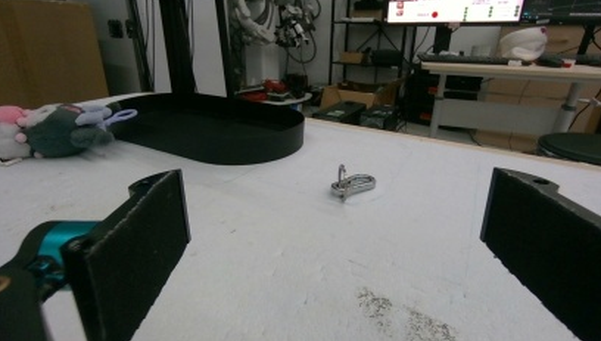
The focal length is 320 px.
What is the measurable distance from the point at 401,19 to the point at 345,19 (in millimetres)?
1527

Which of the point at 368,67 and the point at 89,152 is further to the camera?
the point at 368,67

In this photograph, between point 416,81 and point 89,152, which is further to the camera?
point 416,81

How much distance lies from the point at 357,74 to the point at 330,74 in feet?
0.95

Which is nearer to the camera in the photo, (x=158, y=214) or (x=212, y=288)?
(x=158, y=214)

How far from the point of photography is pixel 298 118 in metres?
0.42

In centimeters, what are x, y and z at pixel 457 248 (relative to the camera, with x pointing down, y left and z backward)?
(5.1, -10.4, -21.1)

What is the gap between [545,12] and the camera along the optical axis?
1378mm

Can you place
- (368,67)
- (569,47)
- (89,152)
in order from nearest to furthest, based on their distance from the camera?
(89,152), (569,47), (368,67)

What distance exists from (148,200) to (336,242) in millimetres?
160

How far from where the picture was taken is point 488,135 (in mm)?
2242

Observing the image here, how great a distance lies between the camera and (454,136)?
8.024ft

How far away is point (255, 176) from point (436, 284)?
0.18 meters

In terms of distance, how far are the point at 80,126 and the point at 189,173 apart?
135 mm

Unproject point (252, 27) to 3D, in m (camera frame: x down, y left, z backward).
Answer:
(-1.229, 0.411, -2.738)

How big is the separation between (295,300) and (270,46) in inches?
128.21

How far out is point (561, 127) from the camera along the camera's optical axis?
148.2cm

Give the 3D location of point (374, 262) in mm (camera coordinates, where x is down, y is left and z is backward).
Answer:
(57, -46, -199)

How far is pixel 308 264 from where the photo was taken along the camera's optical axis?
19.6 cm

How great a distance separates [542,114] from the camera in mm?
1543

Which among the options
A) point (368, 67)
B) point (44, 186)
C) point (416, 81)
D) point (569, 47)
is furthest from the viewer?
point (368, 67)

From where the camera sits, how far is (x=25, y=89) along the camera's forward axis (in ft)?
5.27

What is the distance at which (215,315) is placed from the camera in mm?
161
